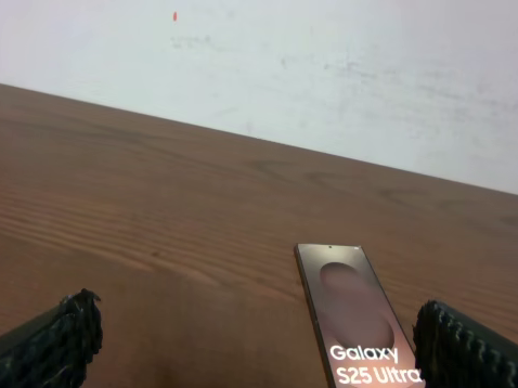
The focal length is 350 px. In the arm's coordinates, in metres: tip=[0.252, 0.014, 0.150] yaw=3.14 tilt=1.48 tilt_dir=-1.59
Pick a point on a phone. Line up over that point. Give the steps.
Phone: at (368, 359)
Spot straight below the gripper: below the image
Error right in the image ≈ 0.116 m
Error up in the image ≈ 0.101 m
Image right, in the arm's axes = (cos(yaw), sin(yaw)) = (cos(3.14), sin(3.14)) = (-1.000, 0.002)
Image up, in the arm's axes = (-sin(yaw), cos(yaw)) = (-0.002, -1.000)
Move = error right · image right + error up · image up = 0.116 · (-1.000, 0.002) + 0.101 · (-0.002, -1.000) = (-0.116, -0.101) m
Target = tip + move = (0.252, 0.014) + (-0.116, -0.101) = (0.136, -0.087) m
Length of the move = √((-0.116)² + (-0.101)²) = 0.154 m
Already lined up (within 0.02 m)? 0.154 ≥ 0.02, so no
